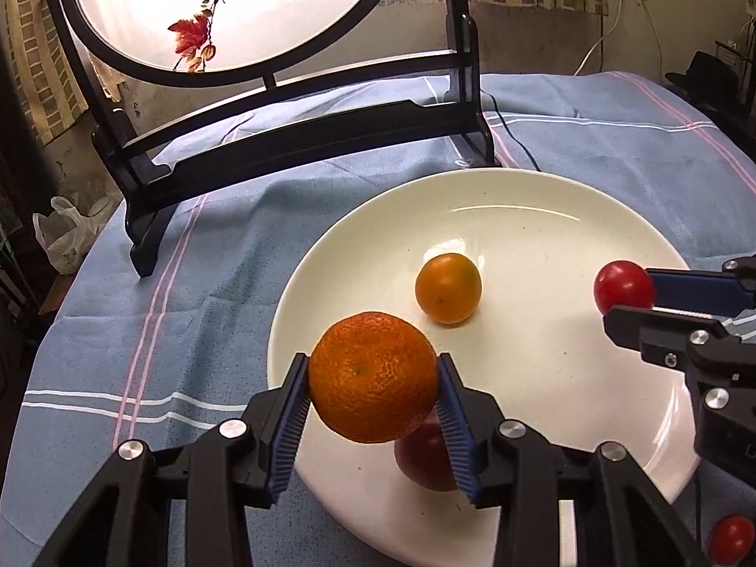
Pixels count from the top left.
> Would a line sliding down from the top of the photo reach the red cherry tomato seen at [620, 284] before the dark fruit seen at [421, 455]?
yes
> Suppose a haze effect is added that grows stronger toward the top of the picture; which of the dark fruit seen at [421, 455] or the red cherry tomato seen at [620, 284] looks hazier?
the red cherry tomato
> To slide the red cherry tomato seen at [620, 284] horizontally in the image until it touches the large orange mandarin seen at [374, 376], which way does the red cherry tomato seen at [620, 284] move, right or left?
left
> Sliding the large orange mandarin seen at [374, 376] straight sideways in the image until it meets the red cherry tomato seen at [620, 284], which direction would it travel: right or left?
right
